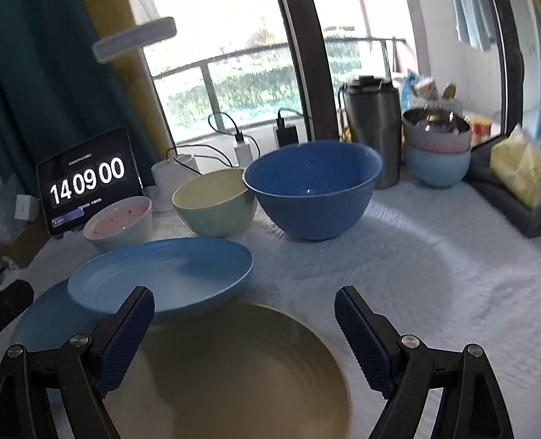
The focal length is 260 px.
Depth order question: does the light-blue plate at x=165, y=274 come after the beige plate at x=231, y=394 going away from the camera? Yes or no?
yes
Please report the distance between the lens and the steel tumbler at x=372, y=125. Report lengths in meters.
approx. 0.322 m
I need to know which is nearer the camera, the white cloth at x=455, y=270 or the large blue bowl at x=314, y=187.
the white cloth
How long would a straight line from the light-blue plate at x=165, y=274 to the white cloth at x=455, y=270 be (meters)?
approx. 0.320 m
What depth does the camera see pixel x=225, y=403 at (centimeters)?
approx. 15.4 cm
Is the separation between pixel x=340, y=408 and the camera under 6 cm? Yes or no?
no
